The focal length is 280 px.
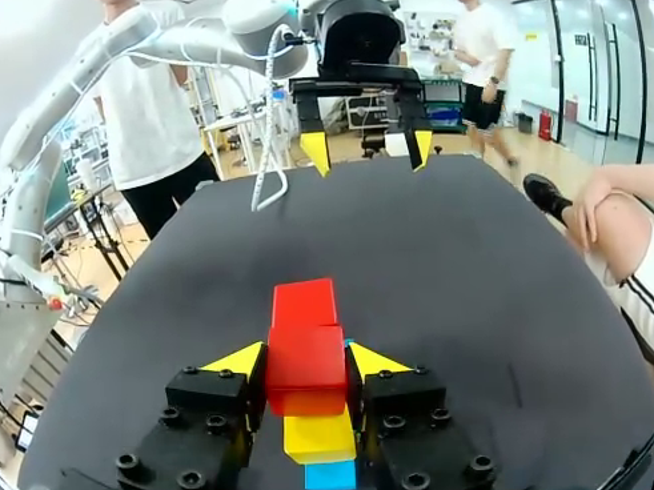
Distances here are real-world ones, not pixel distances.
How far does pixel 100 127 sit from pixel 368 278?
13.677 ft

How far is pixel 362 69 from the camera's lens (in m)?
0.242

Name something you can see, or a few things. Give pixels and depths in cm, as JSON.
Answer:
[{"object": "yellow cube", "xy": [319, 436], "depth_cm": 9.6}]

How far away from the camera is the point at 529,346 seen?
194 millimetres

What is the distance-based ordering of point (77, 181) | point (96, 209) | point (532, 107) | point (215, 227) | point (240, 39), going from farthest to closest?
point (532, 107) → point (77, 181) → point (96, 209) → point (215, 227) → point (240, 39)

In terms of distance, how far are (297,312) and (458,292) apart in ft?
0.691

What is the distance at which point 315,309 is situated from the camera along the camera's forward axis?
4.70 inches

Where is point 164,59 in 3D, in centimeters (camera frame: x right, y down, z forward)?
(-33.5, -39.1, 42.0)

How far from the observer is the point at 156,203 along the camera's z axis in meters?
0.842

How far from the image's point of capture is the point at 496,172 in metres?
0.492

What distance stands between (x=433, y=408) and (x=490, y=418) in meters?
0.151

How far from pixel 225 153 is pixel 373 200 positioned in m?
4.038

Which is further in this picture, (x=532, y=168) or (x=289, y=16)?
(x=532, y=168)

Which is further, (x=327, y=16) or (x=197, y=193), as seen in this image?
(x=197, y=193)

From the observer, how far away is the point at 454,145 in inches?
118.51

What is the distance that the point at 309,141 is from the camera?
232 millimetres

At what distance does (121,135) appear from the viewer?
666mm

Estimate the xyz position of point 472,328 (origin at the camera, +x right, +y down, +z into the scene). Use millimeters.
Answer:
(134, 76, 227)
